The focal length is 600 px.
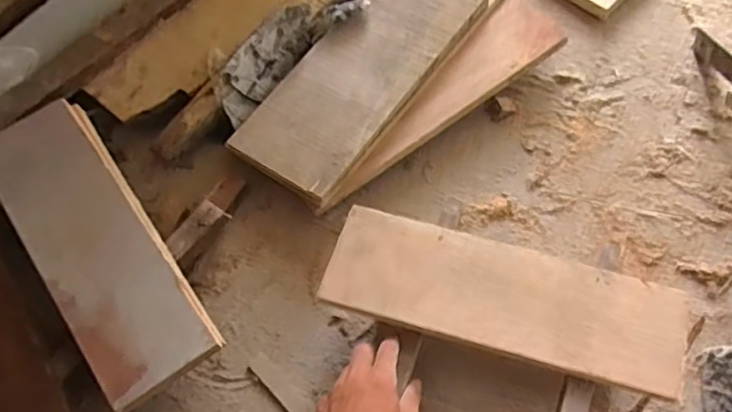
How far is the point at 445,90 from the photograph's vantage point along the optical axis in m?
0.74

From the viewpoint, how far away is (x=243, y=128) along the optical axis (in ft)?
2.42

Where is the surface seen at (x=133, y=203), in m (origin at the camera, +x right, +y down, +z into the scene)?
(-0.247, 0.000, 0.668)

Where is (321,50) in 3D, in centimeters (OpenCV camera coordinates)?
(-5.2, -19.1, 77.4)

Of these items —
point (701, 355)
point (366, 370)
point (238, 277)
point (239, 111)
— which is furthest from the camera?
point (239, 111)

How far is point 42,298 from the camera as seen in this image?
0.65 metres

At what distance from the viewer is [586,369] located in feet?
1.74

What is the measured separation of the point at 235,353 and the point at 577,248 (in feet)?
1.31

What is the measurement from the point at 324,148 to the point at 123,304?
270 millimetres

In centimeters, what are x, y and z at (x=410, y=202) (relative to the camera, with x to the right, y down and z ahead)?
(5.4, -0.3, 71.3)

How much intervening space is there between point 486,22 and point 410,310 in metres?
0.41

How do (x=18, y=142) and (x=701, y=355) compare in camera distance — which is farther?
(x=18, y=142)

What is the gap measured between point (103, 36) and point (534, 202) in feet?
1.86

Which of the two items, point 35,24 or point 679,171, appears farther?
point 35,24

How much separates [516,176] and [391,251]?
8.35 inches

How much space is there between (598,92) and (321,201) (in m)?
0.38

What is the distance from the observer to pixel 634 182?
697mm

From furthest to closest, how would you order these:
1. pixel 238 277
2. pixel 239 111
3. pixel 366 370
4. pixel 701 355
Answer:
pixel 239 111 → pixel 238 277 → pixel 701 355 → pixel 366 370

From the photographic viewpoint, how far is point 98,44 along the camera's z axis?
2.592ft

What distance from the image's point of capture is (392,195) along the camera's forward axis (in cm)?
71.7

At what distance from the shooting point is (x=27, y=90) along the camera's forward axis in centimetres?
76.4

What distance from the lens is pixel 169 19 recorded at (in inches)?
32.06
